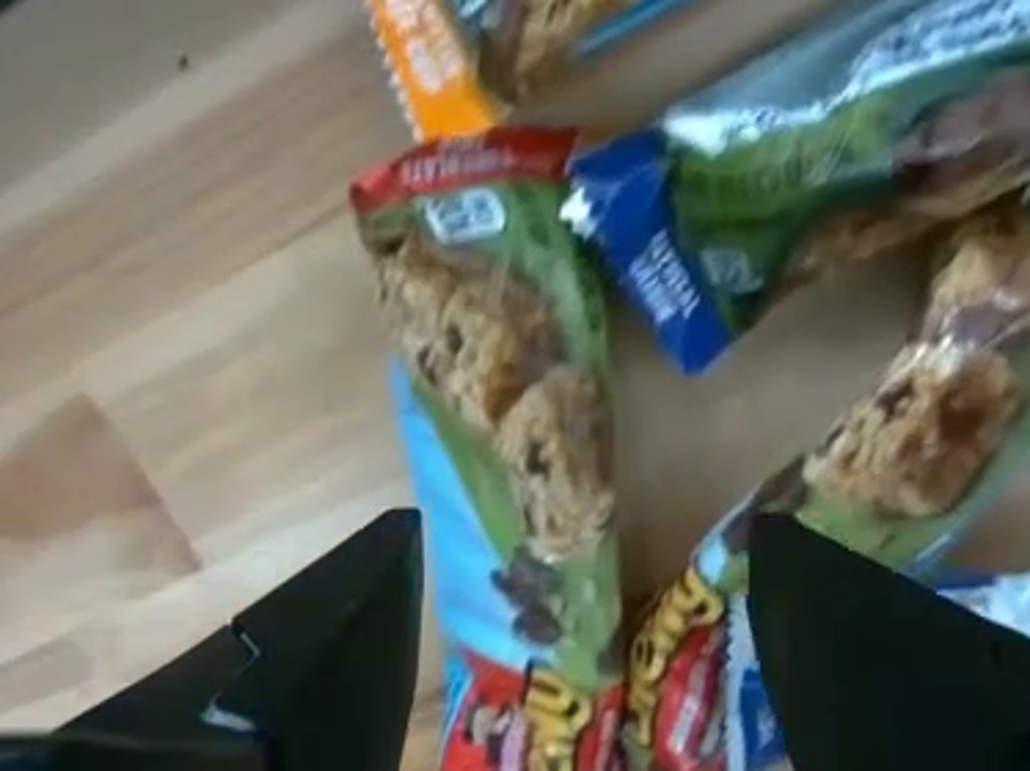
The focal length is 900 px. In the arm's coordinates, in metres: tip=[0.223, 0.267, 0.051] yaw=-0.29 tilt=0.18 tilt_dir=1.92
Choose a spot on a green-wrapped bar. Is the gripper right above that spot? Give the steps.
Green-wrapped bar: pixel (497, 359)
Spot straight below the gripper: (589, 497)
Gap right in the image ≈ -0.012 m
Gap up in the image ≈ 0.020 m
Image right, in the arm's axes = (cos(yaw), sin(yaw)) = (cos(-0.29), sin(-0.29)) = (0.958, -0.286)
Image up, in the arm's axes = (-sin(yaw), cos(yaw)) = (0.286, 0.958)
Move = gap right · image right + gap up · image up = -0.012 · (0.958, -0.286) + 0.020 · (0.286, 0.958) = (-0.006, 0.023) m
Goal = tip + move = (0.223, 0.267) + (-0.006, 0.023) = (0.217, 0.290) m
Length of the move = √((-0.006)² + 0.023²) = 0.024 m
Lined up (within 0.02 m)? 0.024 ≥ 0.02, so no
